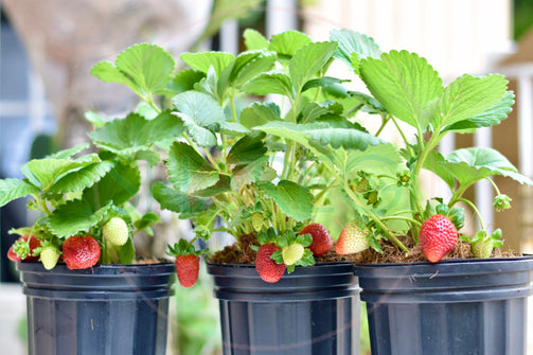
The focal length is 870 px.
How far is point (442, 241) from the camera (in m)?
0.740
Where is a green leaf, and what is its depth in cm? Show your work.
Position in the image: (136, 132)
Edges: (92, 140), (182, 124)
Span in pixels = √((182 - 92)² + (140 - 124)²) = 91 px
Physical span ≈ 9.6 cm
Depth = focal length × physical span / span in pixels = 870 × 9.6 / 91 = 91.8 cm
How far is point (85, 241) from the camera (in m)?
0.851
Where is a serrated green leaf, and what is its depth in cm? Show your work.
Position in the image: (402, 85)
Edges: (368, 57), (427, 103)
Span in pixels = √((427 - 368)² + (103 - 57)²) = 75 px
Physical span ≈ 6.6 cm
Depth = focal length × physical span / span in pixels = 870 × 6.6 / 75 = 76.6 cm
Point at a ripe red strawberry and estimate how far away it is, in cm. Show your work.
Position in the image: (438, 237)
Edges: (432, 262), (441, 214)
Span in pixels = √((441 - 432)² + (262 - 214)²) = 49 px
Physical span ≈ 4.2 cm
Depth = focal length × physical span / span in pixels = 870 × 4.2 / 49 = 74.6 cm
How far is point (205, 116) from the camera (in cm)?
79.5
